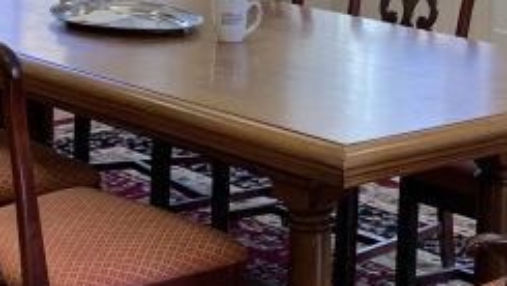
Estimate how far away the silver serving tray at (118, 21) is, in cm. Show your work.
Endpoints: (54, 15), (202, 21)
Physical size: about 35.4 cm
Size in pixels = sqrt((202 - 54)^2 + (21 - 15)^2) = 148 px
Focal length: about 1500 px
Distance from the camera = focal length * physical size / size in pixels = 1500 * 35.4 / 148 = 358.8 cm
